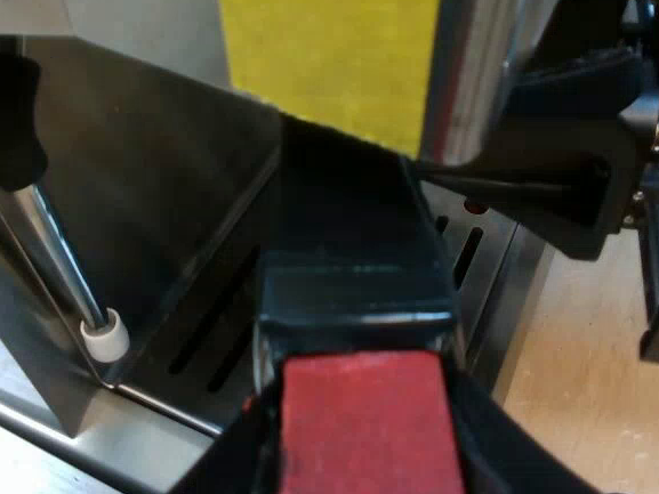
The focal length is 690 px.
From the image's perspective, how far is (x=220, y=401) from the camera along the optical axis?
23.9 cm

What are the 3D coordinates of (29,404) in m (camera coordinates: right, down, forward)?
(-0.100, 0.053, 0.233)

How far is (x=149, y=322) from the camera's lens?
256 mm

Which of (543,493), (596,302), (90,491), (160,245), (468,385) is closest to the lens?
(543,493)

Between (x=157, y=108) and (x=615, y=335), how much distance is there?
9.29 inches

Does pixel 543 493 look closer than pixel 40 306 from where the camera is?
Yes

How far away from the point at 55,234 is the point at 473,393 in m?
0.124

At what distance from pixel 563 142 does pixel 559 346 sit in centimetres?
18.4

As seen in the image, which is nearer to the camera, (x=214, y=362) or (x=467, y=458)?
(x=467, y=458)

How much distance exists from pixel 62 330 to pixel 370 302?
16.0cm

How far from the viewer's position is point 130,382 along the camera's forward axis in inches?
9.57

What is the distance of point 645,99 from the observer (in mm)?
154

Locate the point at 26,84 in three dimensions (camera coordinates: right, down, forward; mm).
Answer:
(-65, -35, 152)

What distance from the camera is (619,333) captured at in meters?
0.331

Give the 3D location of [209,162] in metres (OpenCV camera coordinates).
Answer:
(-0.045, -0.032, 0.263)

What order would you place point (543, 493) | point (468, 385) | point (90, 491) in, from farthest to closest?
point (90, 491) → point (468, 385) → point (543, 493)

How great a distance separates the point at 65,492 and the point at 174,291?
7.9cm

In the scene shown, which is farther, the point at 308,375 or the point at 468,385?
the point at 468,385

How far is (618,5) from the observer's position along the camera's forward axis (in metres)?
0.186

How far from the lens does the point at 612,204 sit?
169 mm

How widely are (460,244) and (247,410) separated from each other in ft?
0.674

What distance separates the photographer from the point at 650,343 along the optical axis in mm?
144

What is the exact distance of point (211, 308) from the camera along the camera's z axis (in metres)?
0.264
